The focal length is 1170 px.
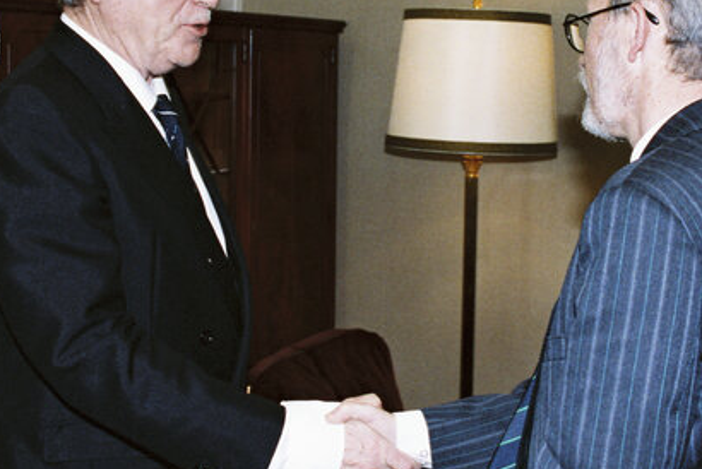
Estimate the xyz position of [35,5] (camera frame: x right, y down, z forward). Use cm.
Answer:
(-92, -67, 341)

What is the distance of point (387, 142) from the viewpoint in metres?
4.31

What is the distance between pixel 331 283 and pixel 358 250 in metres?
0.24

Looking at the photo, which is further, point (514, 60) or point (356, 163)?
point (356, 163)

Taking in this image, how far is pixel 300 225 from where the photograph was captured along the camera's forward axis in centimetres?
478

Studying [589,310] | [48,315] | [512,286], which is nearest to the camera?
[589,310]

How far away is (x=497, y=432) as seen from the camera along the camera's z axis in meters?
2.08

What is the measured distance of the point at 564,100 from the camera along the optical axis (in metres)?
4.71

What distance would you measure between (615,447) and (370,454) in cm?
82

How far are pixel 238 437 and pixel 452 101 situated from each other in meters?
2.32

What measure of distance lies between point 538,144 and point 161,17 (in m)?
2.20

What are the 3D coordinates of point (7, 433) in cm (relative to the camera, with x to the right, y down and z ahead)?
(-54, 31, 188)

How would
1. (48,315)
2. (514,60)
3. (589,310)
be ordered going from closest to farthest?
(589,310)
(48,315)
(514,60)

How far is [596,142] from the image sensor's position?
459 cm

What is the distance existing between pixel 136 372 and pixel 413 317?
3356 mm

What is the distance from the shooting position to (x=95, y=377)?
1.79 meters

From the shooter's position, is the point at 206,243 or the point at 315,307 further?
the point at 315,307

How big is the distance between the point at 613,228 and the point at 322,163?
3.57 m

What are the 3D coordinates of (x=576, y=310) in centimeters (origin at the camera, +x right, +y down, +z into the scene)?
(27, 9, 139)

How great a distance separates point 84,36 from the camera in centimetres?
202

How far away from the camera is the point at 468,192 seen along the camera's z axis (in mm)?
4303

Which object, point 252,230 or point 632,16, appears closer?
point 632,16

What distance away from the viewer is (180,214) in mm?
1913
